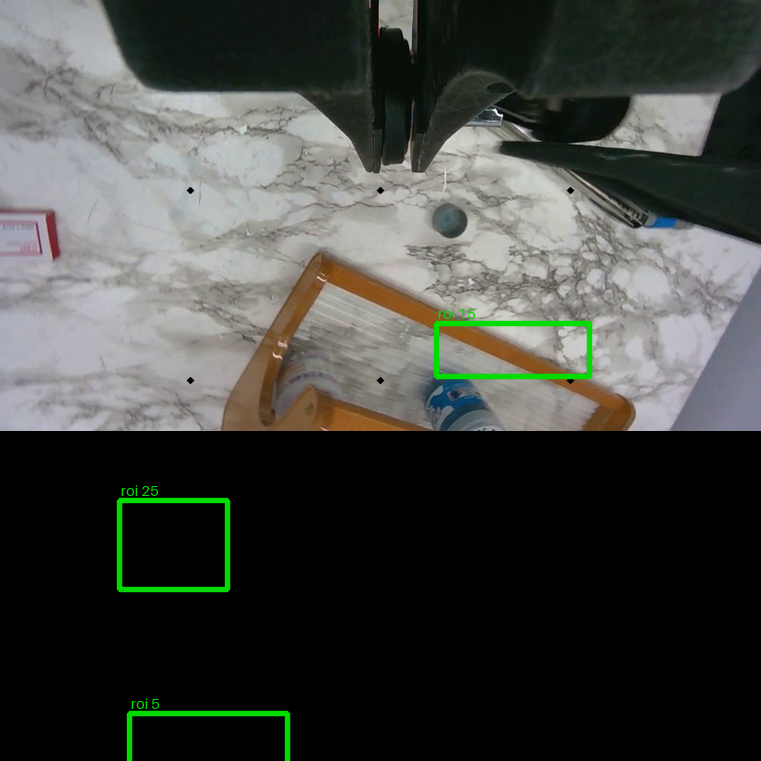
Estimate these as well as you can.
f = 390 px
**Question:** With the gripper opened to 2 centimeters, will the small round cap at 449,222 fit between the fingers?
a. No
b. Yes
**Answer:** a.

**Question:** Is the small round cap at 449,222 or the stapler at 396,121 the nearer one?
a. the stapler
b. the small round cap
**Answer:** a.

